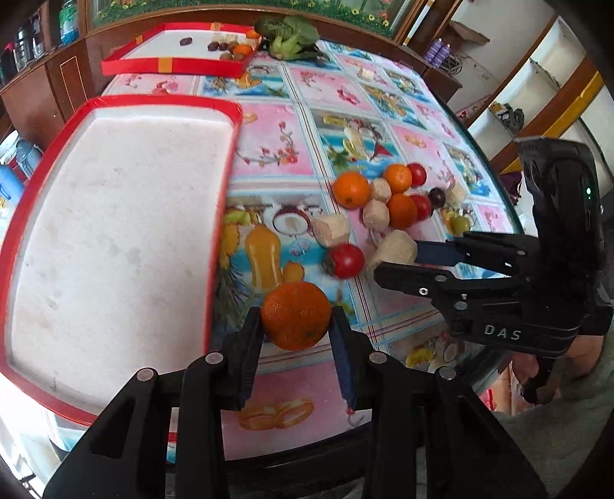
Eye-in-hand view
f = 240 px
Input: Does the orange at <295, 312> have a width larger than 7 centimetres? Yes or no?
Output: no
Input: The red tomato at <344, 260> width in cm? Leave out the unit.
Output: 3.0
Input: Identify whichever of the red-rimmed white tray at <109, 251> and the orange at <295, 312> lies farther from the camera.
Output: red-rimmed white tray
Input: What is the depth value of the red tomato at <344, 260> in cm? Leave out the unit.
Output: 17.3
